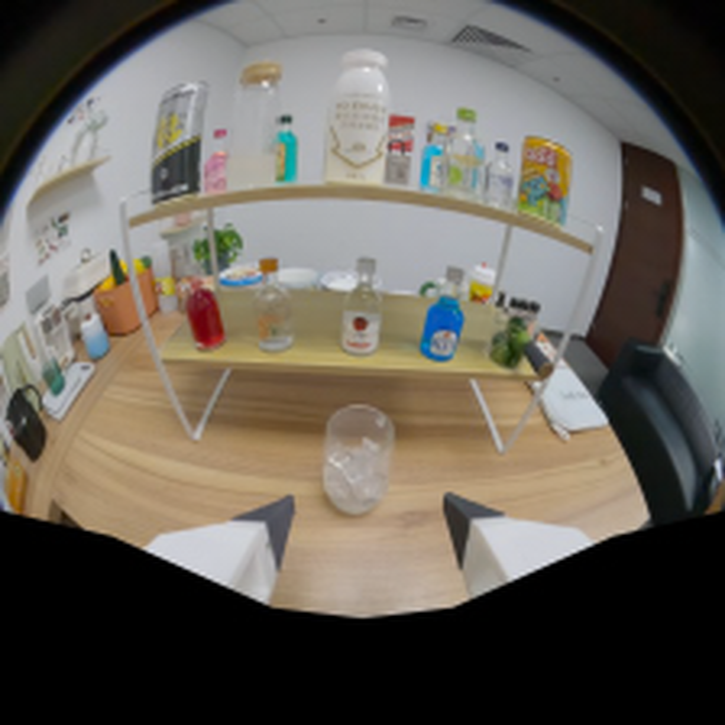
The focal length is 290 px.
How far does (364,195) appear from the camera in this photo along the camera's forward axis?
186 mm

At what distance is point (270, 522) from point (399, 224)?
2.067 meters

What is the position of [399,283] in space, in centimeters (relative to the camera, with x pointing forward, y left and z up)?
(212.2, -28.7, 63.2)

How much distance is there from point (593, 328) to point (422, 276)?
2062 millimetres

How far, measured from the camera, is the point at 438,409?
0.465m

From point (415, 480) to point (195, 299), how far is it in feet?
1.130

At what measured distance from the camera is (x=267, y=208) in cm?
173.0

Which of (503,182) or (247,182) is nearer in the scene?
(247,182)

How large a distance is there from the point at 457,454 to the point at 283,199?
0.388 m

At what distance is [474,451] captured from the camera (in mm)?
394

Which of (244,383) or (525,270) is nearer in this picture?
(244,383)

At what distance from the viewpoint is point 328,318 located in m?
0.361

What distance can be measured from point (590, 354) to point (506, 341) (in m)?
2.943

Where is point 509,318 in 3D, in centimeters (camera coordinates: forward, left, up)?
(28.5, -16.5, 5.1)

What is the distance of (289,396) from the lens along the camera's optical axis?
0.466 m

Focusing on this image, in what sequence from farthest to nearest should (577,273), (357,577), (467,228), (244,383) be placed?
(577,273)
(467,228)
(244,383)
(357,577)

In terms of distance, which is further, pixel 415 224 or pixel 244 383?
pixel 415 224

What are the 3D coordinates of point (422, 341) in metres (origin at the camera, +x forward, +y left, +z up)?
(0.303, -0.065, 0.025)

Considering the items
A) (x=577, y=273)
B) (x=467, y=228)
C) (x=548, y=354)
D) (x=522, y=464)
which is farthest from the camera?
(x=577, y=273)

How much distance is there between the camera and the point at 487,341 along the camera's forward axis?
32.7 cm

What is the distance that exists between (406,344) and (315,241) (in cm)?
185.3

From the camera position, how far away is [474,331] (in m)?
0.363

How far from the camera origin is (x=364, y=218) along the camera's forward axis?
1814mm
